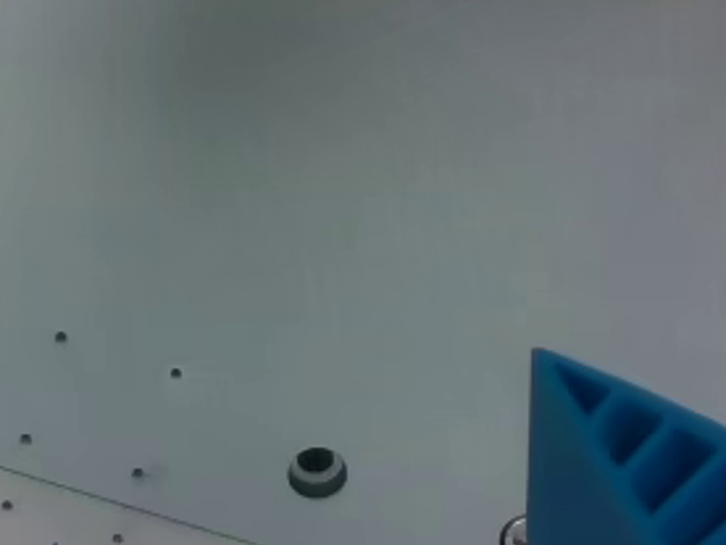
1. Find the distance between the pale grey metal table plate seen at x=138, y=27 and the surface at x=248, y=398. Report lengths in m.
0.117
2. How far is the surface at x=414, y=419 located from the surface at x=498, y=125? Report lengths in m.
0.094
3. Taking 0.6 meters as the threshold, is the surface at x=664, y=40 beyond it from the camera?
no
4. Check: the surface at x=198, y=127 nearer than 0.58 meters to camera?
yes
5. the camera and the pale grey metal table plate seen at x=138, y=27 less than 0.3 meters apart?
no
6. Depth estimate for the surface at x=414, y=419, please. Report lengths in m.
0.484
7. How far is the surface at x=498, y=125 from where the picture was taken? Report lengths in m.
0.451
